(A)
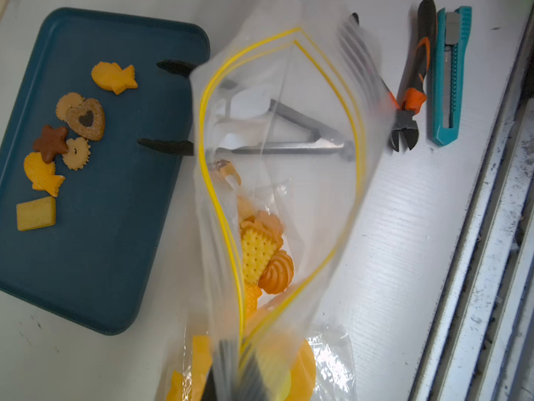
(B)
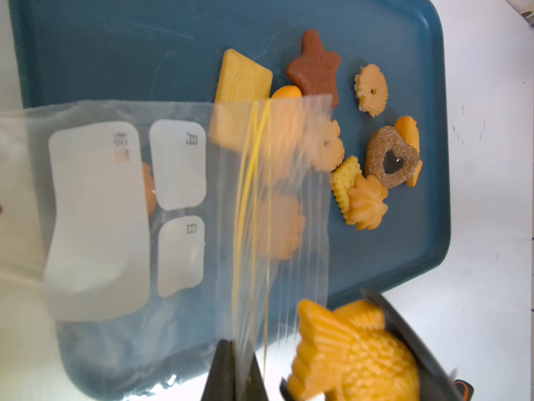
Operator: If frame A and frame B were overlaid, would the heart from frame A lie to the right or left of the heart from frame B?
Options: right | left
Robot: left
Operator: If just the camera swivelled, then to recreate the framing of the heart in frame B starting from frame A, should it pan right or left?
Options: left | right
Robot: left
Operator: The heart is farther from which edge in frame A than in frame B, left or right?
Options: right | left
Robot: right
